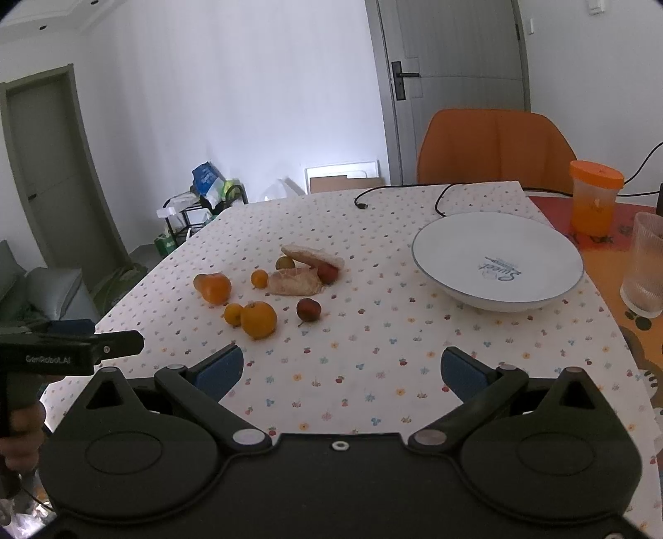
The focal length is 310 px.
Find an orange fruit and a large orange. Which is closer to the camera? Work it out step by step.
Orange fruit: at (259, 317), depth ≈ 30.5 cm
Large orange: at (215, 287), depth ≈ 36.9 cm
Compare the depths: 30.5 < 36.9
Closer: orange fruit
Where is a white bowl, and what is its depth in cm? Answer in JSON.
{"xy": [502, 263], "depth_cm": 35.1}
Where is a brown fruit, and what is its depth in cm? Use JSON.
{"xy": [309, 309], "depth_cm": 31.7}
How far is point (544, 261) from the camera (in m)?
0.324
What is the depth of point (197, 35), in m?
1.440
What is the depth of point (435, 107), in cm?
151.4
